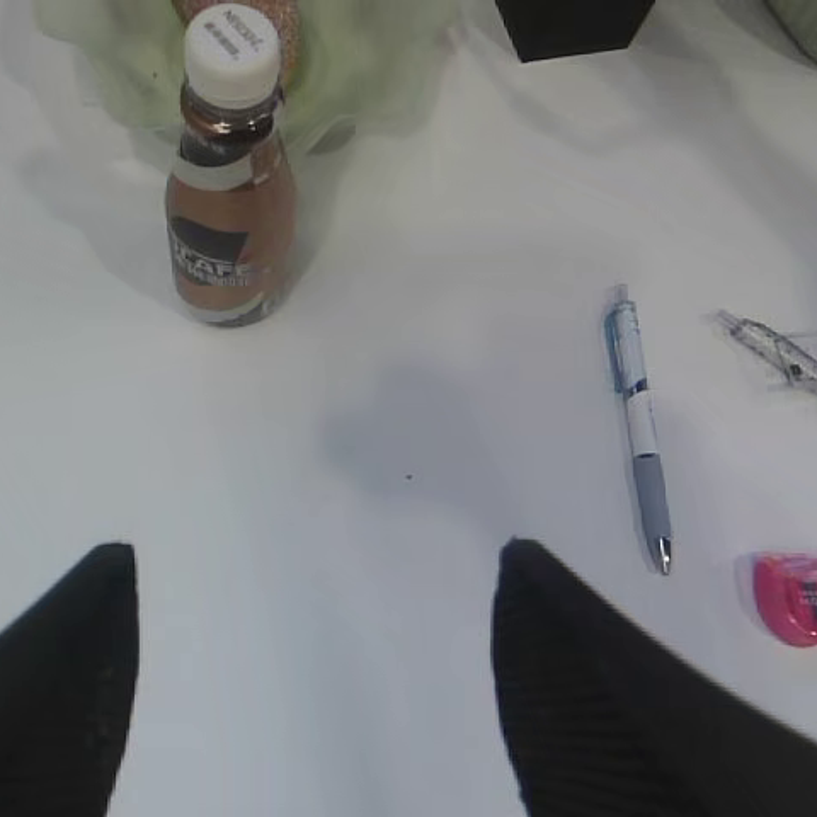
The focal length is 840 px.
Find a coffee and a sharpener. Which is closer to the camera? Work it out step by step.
Coffee: at (228, 189), depth: about 32.1 cm
Sharpener: at (799, 596), depth: about 37.2 cm
Comparison: 32.1 < 37.2
Answer: coffee
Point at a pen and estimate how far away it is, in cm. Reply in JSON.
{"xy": [639, 426], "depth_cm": 40.8}
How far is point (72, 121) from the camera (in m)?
0.46
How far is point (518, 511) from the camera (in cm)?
39.4
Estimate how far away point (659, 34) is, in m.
0.52
